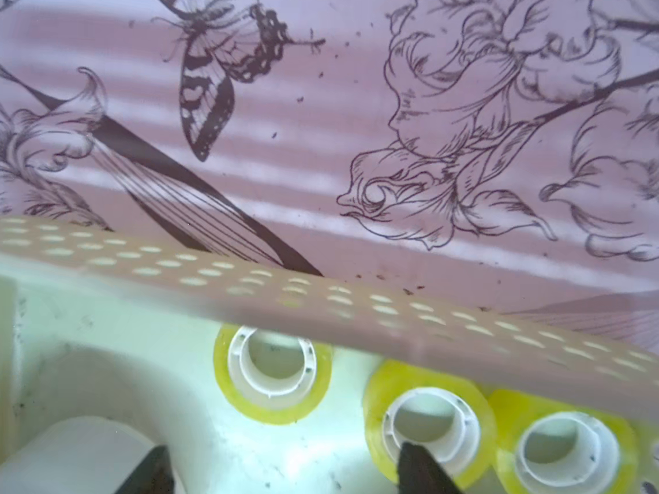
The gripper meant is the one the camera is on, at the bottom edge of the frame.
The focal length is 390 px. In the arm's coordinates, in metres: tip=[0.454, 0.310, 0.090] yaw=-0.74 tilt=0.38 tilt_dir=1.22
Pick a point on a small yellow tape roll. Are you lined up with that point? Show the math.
Small yellow tape roll: pixel (569, 487)
Where the gripper would land: (313, 370)
Offset right in the picture ≈ 0.099 m
Offset up in the picture ≈ -0.038 m
Picture right, in the arm's axes = (cos(yaw), sin(yaw)) = (cos(-0.74), sin(-0.74)) = (0.738, -0.674)
Picture up, in the arm's axes = (-sin(yaw), cos(yaw)) = (0.674, 0.738)
Move = offset right × picture right + offset up × picture up = 0.099 × (0.738, -0.674) + (-0.038) × (0.674, 0.738) = (0.047, -0.095) m
New position = tip + move = (0.454, 0.310) + (0.047, -0.095) = (0.501, 0.215) m
Distance to move = √(0.047² + (-0.095)²) = 0.106 m
Lined up (within 0.02 m)? 0.106 ≥ 0.02, so no
